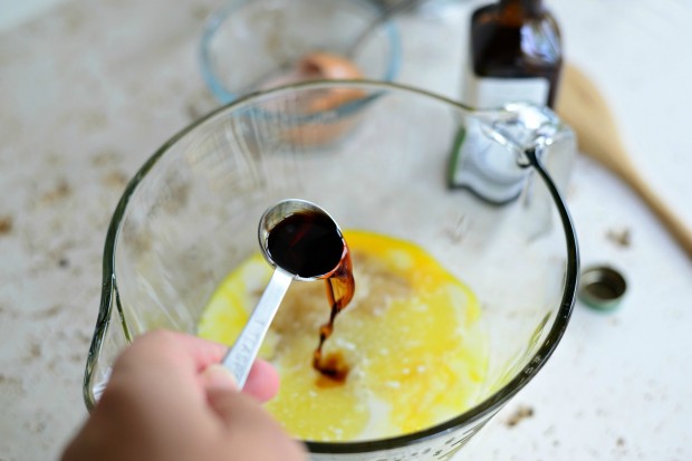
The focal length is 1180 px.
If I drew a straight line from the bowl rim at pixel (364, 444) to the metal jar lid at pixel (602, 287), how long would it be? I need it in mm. around 204 millimetres
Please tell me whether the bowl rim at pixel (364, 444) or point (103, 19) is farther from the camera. point (103, 19)
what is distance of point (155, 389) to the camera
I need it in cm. around 37.4 centimetres
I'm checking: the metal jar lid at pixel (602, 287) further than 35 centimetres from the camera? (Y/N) Y
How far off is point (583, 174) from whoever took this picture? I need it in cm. around 62.7 centimetres
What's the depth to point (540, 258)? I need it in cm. around 54.1 centimetres
